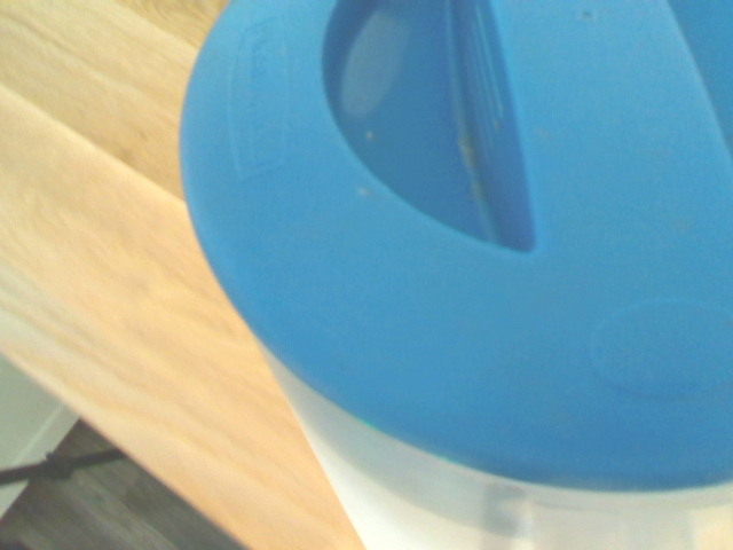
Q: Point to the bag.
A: I can't spot any bag.
Q: Where in the image do you see the counter, and how far from the camera (in centimeters)?
A: (104,276), 48.2 centimetres
